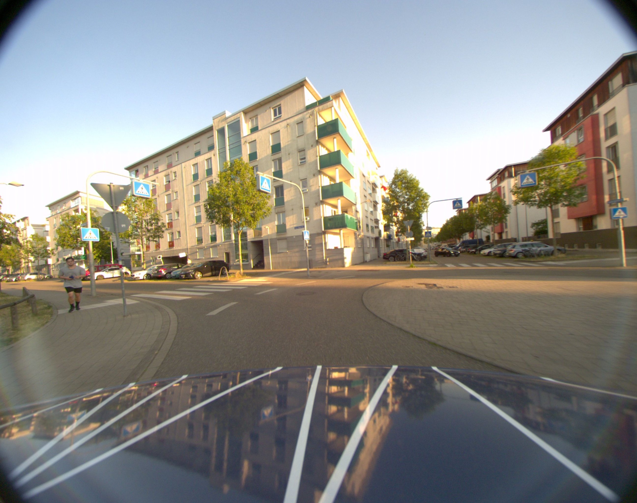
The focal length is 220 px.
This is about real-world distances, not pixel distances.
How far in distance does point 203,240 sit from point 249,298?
24.2 metres

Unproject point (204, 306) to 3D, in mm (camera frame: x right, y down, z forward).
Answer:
(-3950, 1811, 7695)

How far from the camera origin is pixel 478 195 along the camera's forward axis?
6222 cm

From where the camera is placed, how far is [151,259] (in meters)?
35.5

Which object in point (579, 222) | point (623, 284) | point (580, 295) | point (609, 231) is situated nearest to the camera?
point (580, 295)

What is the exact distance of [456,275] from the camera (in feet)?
40.3

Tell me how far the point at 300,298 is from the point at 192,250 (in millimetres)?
27845

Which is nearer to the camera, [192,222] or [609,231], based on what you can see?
[609,231]

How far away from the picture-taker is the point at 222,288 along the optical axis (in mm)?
12367

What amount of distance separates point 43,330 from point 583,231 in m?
37.2

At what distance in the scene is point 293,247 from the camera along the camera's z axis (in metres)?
22.7

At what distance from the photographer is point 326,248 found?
21.0 metres

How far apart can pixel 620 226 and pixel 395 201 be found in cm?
1790

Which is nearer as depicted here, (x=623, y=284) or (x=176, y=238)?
(x=623, y=284)

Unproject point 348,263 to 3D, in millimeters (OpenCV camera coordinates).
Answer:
(2662, 896, 21060)

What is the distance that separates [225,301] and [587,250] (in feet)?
107

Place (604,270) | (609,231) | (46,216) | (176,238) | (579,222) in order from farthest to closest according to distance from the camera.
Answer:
(46,216), (176,238), (579,222), (609,231), (604,270)

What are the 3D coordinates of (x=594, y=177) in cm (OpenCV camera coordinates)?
(2408, -668, 1963)

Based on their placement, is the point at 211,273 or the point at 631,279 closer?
the point at 631,279

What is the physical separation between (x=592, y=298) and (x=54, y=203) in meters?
89.0

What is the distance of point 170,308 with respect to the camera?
7689mm

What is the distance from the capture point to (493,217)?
3268 centimetres

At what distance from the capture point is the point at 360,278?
13288mm
